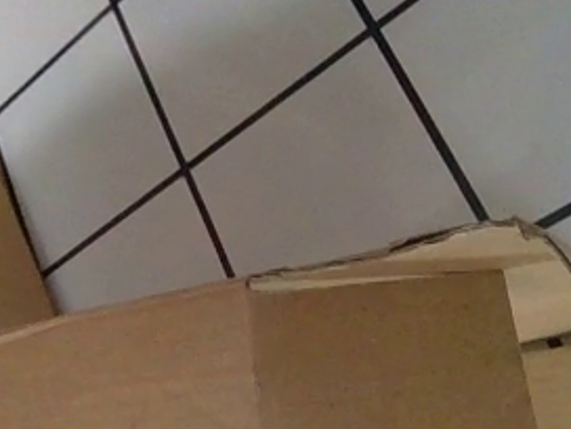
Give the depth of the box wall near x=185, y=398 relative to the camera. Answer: 7.0 inches
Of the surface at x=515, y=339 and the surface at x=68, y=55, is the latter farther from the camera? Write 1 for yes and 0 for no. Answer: 1
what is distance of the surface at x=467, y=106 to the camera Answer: 12.5 inches
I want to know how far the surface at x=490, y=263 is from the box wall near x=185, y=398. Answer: 2.8 inches
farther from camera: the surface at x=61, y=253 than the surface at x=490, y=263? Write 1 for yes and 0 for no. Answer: 1
